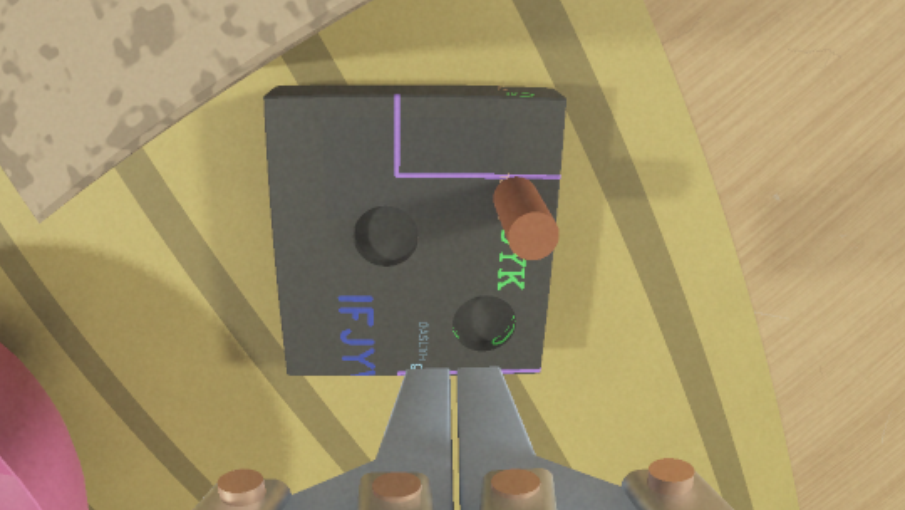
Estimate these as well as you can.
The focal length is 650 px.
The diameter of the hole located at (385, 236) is 1.6 centimetres.
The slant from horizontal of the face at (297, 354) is 0 degrees.
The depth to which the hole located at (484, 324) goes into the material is 0.5 centimetres.
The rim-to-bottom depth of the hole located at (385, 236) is 0.3 centimetres.
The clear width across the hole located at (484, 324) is 1.7 centimetres.
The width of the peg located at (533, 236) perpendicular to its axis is 1.1 centimetres.
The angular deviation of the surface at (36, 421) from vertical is 16 degrees.
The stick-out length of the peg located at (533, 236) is 2.4 centimetres.
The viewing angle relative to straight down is 24 degrees.
